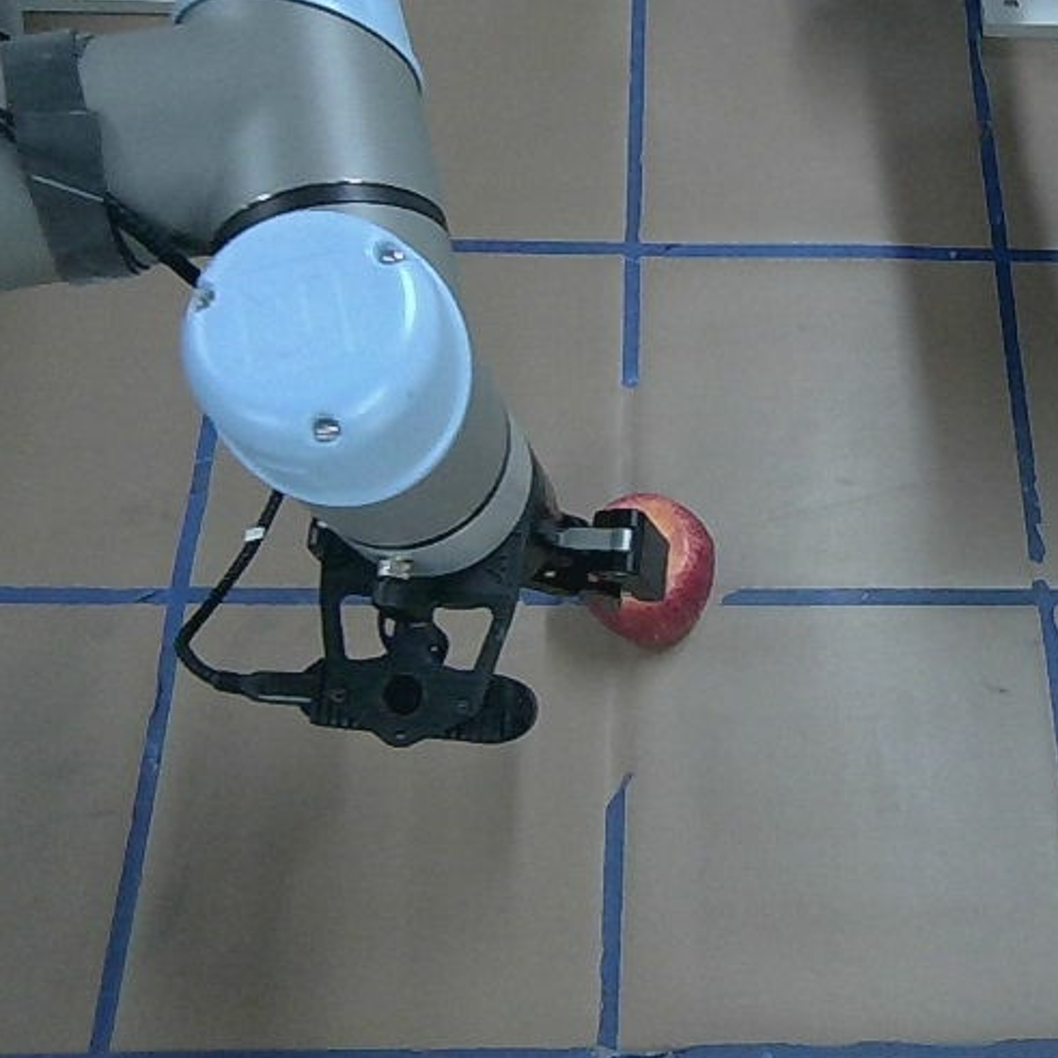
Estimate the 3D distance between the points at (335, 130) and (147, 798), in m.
0.47
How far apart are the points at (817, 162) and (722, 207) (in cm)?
7.5
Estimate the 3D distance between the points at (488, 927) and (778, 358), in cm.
37.2
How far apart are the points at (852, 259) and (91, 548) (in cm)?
49.1
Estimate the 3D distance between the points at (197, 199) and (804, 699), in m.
0.47
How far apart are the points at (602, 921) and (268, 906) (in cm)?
17.0
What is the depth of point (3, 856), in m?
0.77
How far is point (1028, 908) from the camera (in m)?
0.78
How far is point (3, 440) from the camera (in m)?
0.88
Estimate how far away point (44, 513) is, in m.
0.86
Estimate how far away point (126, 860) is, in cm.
76.9
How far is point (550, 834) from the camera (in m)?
0.79
